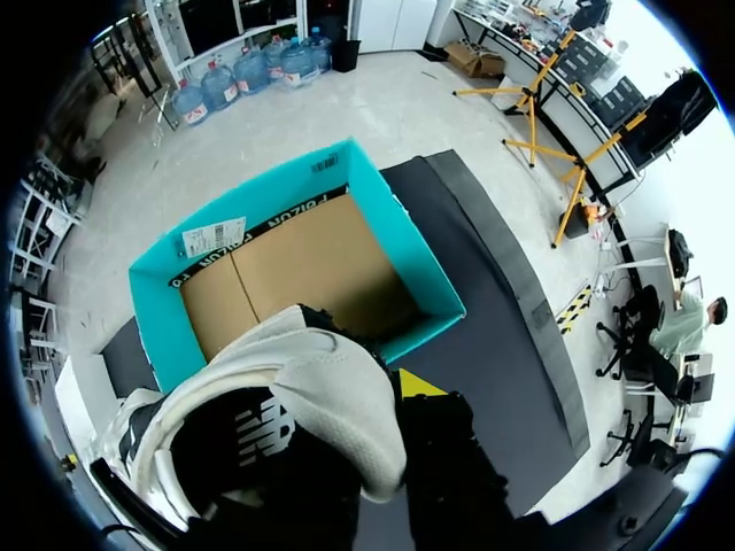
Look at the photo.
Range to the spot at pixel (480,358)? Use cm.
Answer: The depth is 41.6 cm.
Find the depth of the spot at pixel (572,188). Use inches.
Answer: Maybe 63.5 in.
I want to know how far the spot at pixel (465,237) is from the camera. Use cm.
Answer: Approximately 45.9 cm.
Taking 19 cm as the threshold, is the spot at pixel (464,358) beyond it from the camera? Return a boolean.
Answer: true
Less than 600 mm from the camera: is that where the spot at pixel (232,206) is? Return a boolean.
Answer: true
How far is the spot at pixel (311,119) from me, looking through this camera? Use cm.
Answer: It's roughly 137.6 cm from the lens.
